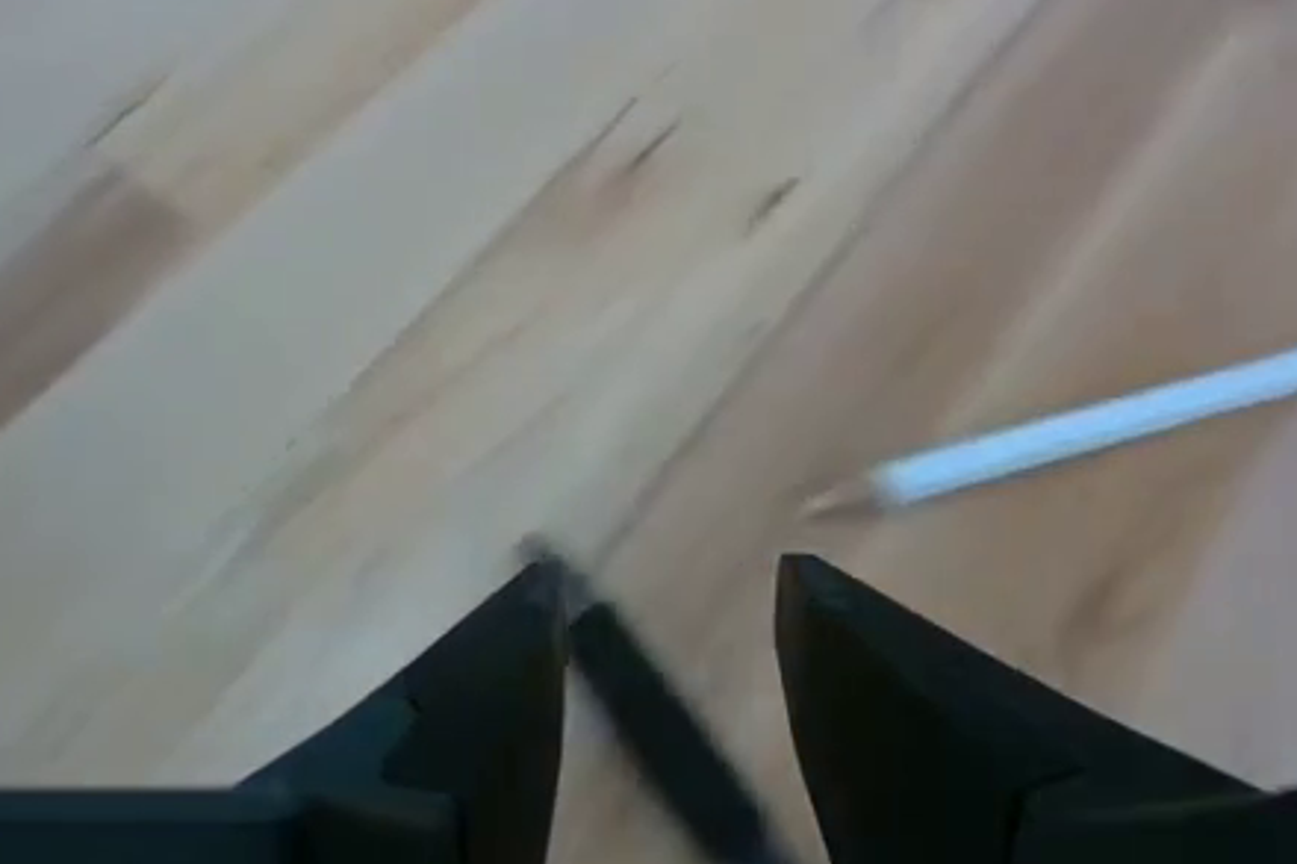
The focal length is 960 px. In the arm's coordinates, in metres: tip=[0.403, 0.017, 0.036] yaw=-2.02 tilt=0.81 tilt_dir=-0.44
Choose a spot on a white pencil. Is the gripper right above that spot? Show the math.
White pencil: pixel (1186, 402)
Spot straight below the gripper: (649, 672)
Gap right in the picture ≈ 0.092 m
Gap up in the picture ≈ 0.044 m
Picture right, in the arm's axes = (cos(yaw), sin(yaw)) = (cos(-2.02), sin(-2.02)) = (-0.434, -0.901)
Picture up, in the arm's axes = (-sin(yaw), cos(yaw)) = (0.901, -0.434)
Move = gap right × picture right + gap up × picture up = 0.092 × (-0.434, -0.901) + 0.044 × (0.901, -0.434) = (0.000, -0.102) m
Goal = tip + move = (0.403, 0.017) + (0.000, -0.102) = (0.403, -0.085) m
Distance to move = √(0.000² + (-0.102)²) = 0.102 m
Lined up (within 0.02 m)? 0.102 ≥ 0.02, so no
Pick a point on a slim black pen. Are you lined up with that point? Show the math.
Slim black pen: pixel (655, 750)
Spot straight below the gripper: (649, 672)
Gap right in the picture ≈ 0.001 m
Gap up in the picture ≈ -0.011 m
Picture right, in the arm's axes = (cos(yaw), sin(yaw)) = (cos(-2.02), sin(-2.02)) = (-0.434, -0.901)
Picture up, in the arm's axes = (-sin(yaw), cos(yaw)) = (0.901, -0.434)
Move = gap right × picture right + gap up × picture up = 0.001 × (-0.434, -0.901) + (-0.011) × (0.901, -0.434) = (-0.010, 0.004) m
Goal = tip + move = (0.403, 0.017) + (-0.010, 0.004) = (0.393, 0.021) m
Distance to move = √((-0.010)² + 0.004²) = 0.011 m
Lined up (within 0.02 m)? 0.011 < 0.02, so yes
